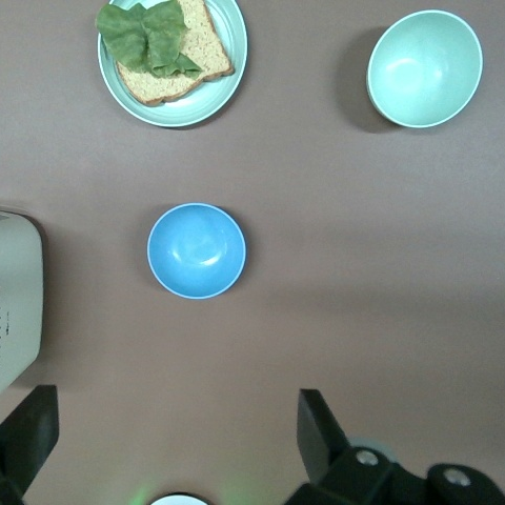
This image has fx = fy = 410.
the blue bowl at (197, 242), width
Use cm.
approximately 13.7 centimetres
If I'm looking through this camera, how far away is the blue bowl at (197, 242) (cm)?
approximately 60.4 centimetres
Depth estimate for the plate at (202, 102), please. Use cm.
approximately 56.3 centimetres
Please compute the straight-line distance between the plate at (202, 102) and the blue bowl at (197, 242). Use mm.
approximately 197 millimetres
